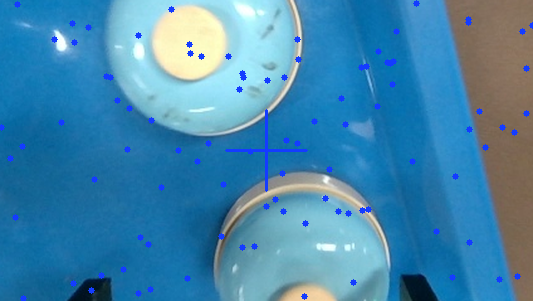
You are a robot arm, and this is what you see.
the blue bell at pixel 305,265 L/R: Right.
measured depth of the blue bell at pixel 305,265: 6 in.
